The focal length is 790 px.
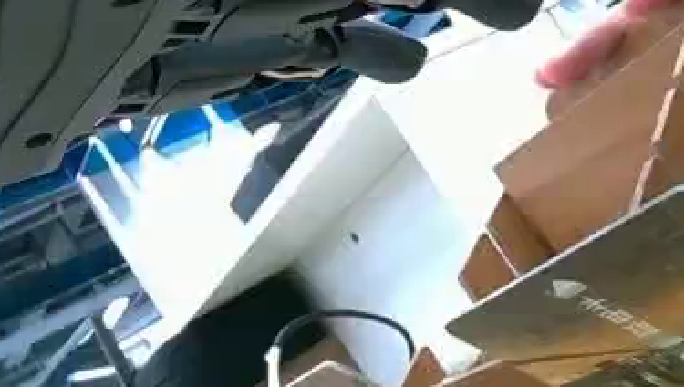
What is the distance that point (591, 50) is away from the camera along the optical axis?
28.5cm

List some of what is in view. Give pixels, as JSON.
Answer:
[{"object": "card", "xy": [681, 296]}]

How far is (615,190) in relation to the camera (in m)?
0.265

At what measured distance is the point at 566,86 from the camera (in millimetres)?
293

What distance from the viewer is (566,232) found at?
0.944ft

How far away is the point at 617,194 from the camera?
266 mm
